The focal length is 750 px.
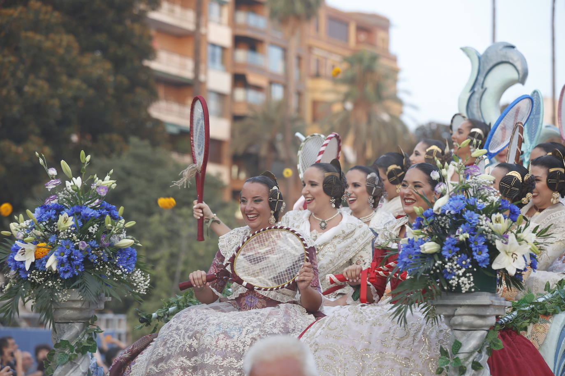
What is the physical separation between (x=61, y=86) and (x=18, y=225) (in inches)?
656

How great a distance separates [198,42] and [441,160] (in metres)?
21.0

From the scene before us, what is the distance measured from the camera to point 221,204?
84.2 feet

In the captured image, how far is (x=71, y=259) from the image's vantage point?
543 cm

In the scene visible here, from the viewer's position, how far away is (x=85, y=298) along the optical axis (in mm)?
5410

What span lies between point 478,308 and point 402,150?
3953mm

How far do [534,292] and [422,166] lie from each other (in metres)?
1.39

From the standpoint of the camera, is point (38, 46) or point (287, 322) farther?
point (38, 46)

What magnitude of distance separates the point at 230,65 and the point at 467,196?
40.1m

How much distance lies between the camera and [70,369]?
543cm

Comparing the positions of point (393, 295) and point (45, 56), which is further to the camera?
point (45, 56)

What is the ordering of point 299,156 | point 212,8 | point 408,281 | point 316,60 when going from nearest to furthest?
point 408,281, point 299,156, point 212,8, point 316,60

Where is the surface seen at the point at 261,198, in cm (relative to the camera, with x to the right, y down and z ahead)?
(-17, 9, 625)

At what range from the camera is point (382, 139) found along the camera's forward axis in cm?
3350

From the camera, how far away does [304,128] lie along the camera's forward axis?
4006 centimetres

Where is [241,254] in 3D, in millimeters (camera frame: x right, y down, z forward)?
(-319, 518, 5879)

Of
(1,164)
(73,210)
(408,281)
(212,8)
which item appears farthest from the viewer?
(212,8)

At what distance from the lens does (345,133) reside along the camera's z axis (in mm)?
34438

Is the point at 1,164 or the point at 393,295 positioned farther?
the point at 1,164

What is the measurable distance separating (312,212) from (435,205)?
8.28 feet

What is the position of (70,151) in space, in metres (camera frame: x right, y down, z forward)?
(-6.44, -1.10, 22.88)

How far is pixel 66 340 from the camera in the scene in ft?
17.8

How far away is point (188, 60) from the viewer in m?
40.4
